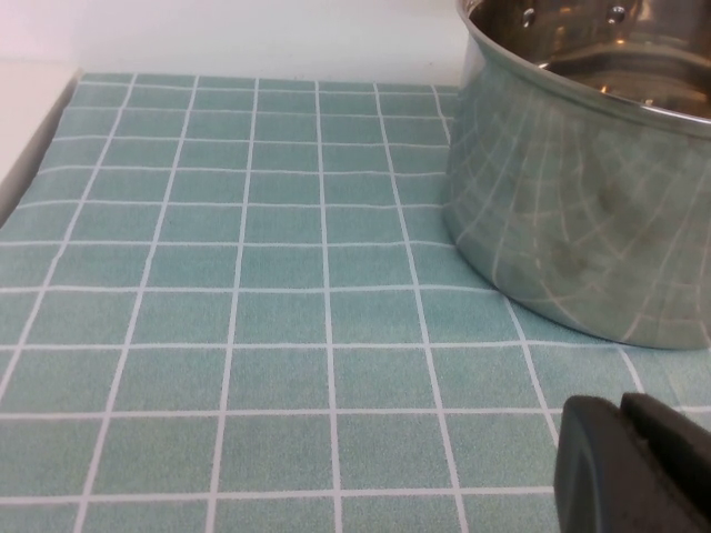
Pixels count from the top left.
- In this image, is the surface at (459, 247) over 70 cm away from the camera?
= no
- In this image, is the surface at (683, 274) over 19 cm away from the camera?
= yes
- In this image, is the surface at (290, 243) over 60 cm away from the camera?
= no
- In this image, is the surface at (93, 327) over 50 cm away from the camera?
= no
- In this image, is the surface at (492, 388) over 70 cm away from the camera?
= no
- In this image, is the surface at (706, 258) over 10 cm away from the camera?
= yes
